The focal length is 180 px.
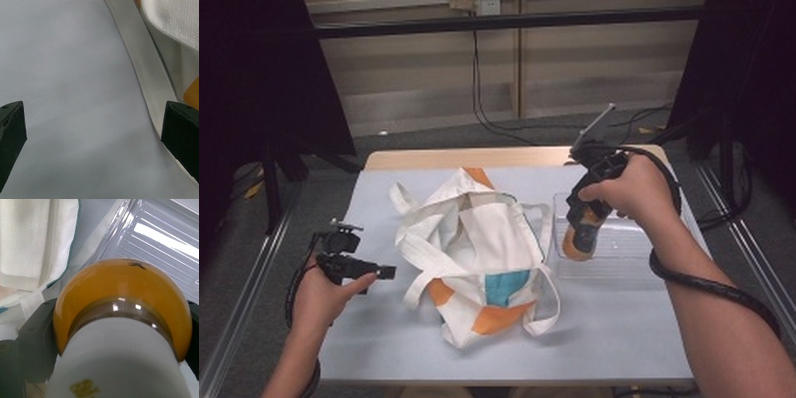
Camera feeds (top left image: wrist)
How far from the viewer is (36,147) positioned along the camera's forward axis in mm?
134

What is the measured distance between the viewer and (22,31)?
0.151 metres

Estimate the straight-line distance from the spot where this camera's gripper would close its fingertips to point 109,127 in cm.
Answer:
4.5

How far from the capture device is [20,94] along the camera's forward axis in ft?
0.456

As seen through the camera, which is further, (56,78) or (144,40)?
(144,40)

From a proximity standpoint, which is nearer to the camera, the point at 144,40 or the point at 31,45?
the point at 31,45

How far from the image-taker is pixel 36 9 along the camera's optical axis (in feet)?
0.520

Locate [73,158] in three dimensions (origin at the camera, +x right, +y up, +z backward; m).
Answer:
(-0.021, -0.046, -0.141)

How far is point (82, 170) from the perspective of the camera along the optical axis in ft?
0.461

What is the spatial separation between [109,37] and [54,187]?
13.8 cm

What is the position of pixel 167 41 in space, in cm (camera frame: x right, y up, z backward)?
(5.9, 5.1, -16.6)

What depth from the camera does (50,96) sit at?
0.146m

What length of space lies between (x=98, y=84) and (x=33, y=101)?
5.7 centimetres

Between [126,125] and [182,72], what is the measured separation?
6.4 centimetres

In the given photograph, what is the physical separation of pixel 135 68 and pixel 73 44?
0.061m

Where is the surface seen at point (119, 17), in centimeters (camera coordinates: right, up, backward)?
(1.8, 7.9, -17.6)

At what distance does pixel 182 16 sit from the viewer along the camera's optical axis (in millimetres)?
89

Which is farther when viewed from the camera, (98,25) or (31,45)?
(98,25)

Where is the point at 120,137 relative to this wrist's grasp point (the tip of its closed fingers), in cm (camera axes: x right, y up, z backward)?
(2.2, -2.4, -4.1)

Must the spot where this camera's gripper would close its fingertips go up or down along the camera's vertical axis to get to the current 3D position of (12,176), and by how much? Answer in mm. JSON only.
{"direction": "down", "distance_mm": 49}

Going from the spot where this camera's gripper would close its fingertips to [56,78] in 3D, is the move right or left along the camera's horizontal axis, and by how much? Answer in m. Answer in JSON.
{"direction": "left", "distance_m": 0.032}

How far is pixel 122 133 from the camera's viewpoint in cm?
15.6

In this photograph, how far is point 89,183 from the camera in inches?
5.51

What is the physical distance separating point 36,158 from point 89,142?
0.044 metres

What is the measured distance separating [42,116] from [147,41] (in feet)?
0.378
